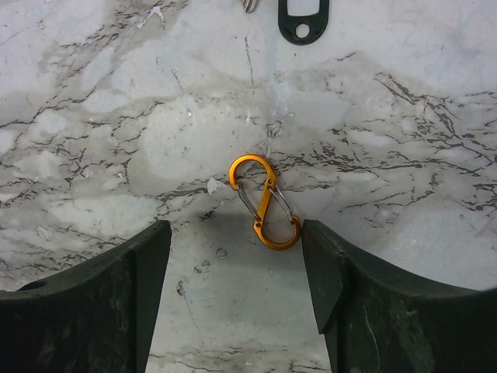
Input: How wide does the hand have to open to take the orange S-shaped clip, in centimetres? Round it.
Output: 2
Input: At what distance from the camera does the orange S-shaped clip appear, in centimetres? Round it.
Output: 15
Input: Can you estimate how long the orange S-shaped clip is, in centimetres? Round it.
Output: 5
